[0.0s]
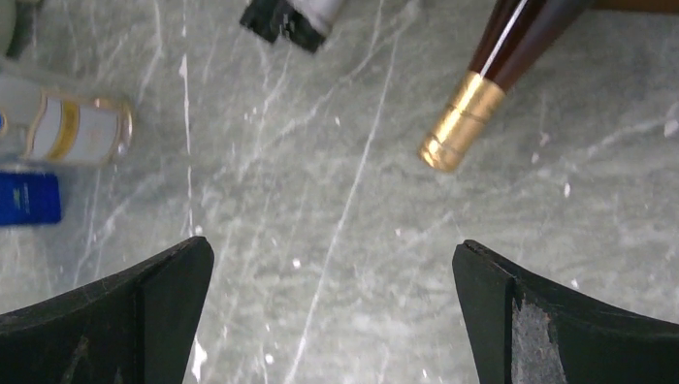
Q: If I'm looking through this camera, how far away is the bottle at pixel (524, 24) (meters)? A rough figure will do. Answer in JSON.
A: {"answer_m": 0.24}
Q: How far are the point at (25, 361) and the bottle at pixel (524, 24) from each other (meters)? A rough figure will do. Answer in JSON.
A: {"answer_m": 0.26}
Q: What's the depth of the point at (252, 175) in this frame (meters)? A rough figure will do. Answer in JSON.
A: {"answer_m": 0.40}
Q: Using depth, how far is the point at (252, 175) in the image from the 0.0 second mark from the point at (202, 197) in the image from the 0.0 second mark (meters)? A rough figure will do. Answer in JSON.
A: {"answer_m": 0.06}
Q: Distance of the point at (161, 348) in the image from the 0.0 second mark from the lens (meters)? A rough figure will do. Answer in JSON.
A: {"answer_m": 0.11}
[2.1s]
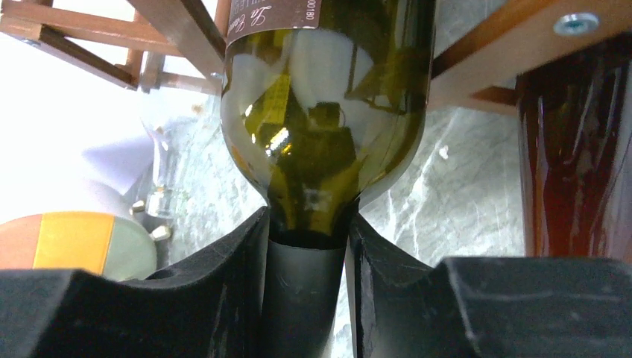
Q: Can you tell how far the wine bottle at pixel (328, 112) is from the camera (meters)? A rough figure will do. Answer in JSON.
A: {"answer_m": 0.10}
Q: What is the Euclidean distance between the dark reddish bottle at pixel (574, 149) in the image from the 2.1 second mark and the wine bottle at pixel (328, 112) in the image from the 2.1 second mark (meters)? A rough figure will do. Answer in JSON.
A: {"answer_m": 0.10}
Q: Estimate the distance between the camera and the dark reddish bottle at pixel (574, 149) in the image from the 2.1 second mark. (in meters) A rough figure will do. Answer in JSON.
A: {"answer_m": 0.12}
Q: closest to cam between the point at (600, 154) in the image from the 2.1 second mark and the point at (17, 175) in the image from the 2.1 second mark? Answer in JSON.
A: {"answer": "point at (600, 154) in the image from the 2.1 second mark"}
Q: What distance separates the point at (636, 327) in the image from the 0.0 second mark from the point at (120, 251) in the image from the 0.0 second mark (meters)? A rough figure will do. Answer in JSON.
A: {"answer_m": 0.48}
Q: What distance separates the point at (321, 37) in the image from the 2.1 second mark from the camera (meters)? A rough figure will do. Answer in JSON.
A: {"answer_m": 0.10}
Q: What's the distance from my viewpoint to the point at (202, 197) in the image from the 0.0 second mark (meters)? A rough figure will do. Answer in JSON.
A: {"answer_m": 0.42}
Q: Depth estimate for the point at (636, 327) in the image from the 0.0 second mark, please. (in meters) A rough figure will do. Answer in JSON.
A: {"answer_m": 0.07}
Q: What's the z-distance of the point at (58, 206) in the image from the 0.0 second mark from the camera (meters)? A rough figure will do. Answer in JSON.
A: {"answer_m": 0.49}
